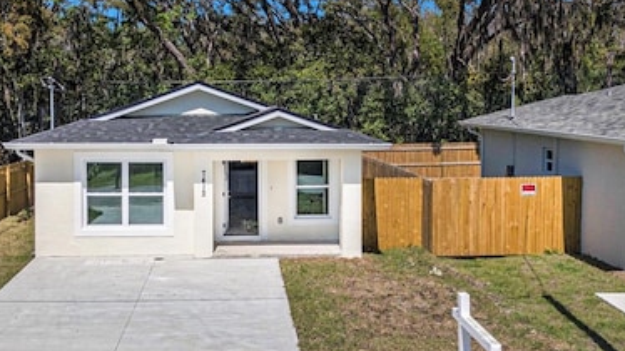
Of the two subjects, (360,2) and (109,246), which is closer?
(109,246)

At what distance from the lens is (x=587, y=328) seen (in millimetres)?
11726

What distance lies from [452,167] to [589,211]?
11.3 metres

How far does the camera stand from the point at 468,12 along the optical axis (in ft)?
113

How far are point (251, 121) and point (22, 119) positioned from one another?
48.8ft

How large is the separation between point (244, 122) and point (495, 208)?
5607mm

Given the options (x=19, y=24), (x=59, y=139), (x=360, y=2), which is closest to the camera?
(x=59, y=139)

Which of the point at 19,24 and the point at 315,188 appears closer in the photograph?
the point at 315,188

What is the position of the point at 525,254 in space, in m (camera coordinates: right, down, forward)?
(4.48, 1.69, 17.43)

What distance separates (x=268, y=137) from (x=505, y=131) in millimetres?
9047

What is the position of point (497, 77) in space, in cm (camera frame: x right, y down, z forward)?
(713, -377, 3244)

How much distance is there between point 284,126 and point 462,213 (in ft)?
13.8

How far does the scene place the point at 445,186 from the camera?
17177 millimetres

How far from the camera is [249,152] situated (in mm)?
16324

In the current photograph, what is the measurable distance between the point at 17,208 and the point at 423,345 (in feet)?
54.9

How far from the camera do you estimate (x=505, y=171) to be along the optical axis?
2344 cm

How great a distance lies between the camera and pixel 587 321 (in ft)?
39.6

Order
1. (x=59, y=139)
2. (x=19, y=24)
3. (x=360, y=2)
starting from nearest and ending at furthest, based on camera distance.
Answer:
1. (x=59, y=139)
2. (x=19, y=24)
3. (x=360, y=2)

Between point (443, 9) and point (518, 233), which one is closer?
point (518, 233)

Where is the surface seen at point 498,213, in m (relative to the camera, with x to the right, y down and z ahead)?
(3.92, 0.81, 17.43)

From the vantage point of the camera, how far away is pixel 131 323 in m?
11.7

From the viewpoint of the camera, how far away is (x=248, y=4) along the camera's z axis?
3599 cm

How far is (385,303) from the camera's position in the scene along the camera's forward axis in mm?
12990
